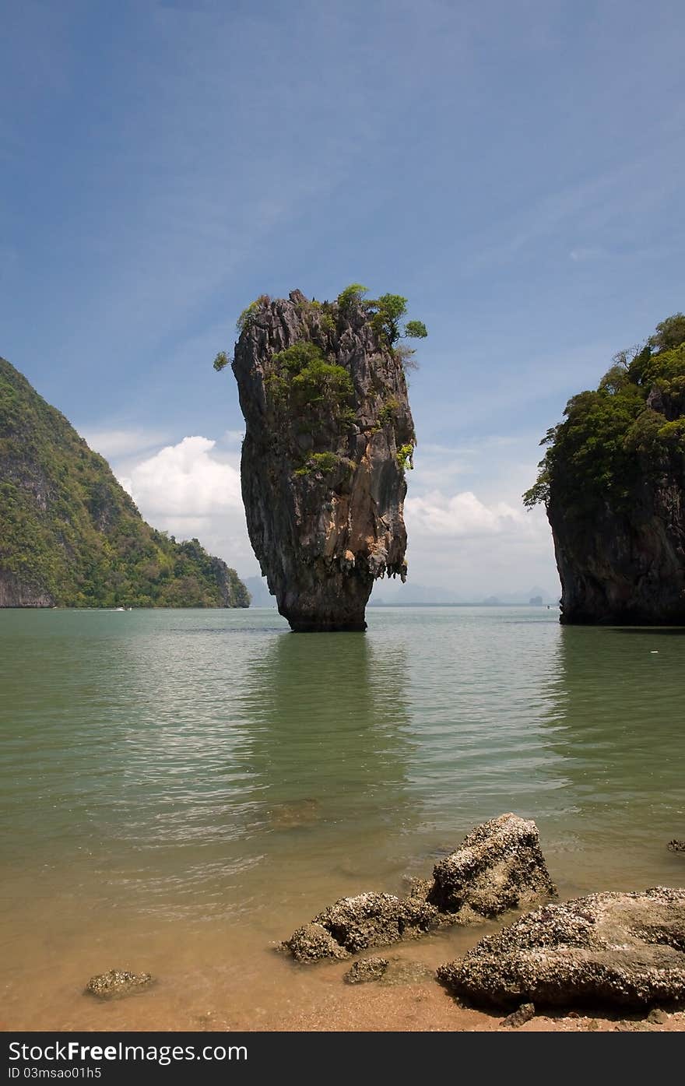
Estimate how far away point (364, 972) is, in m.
3.95
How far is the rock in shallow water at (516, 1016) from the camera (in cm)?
341.6
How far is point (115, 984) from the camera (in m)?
3.82
